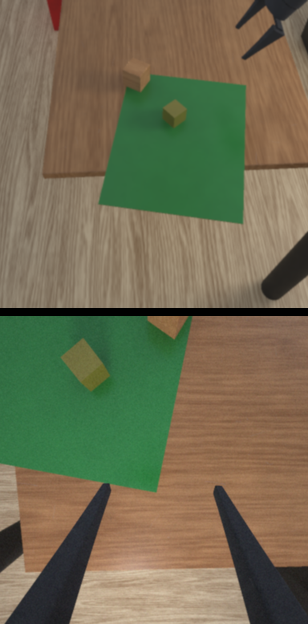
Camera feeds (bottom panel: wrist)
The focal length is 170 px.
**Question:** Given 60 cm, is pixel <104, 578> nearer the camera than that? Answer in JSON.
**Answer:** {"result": false}

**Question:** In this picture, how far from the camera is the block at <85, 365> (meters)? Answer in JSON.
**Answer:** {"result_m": 0.251}

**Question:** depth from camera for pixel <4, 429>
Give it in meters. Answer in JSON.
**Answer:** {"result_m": 0.307}

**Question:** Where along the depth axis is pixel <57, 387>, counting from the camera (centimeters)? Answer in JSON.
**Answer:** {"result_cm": 29.8}

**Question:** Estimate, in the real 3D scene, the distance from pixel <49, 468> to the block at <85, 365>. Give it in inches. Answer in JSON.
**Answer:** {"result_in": 7.7}

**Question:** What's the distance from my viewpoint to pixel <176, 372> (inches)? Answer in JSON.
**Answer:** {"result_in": 11.7}

